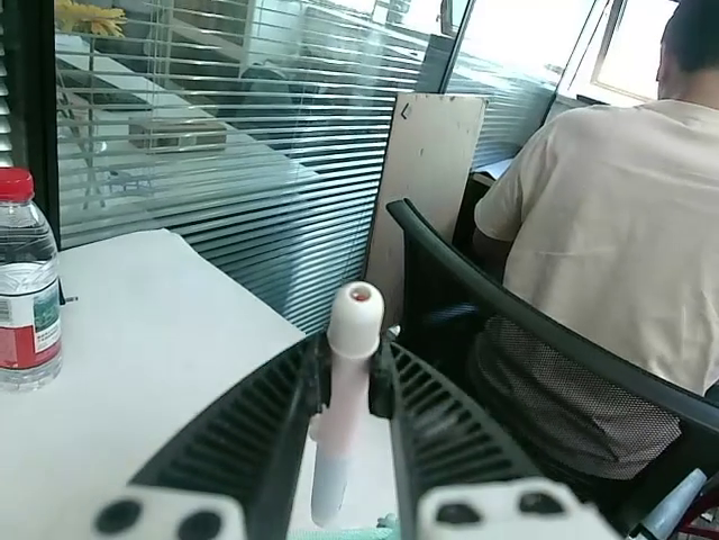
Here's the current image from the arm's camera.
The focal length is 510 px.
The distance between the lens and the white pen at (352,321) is 13 cm.
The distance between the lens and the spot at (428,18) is 117 cm.
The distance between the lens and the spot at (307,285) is 131 cm.
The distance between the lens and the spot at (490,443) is 9 cm.
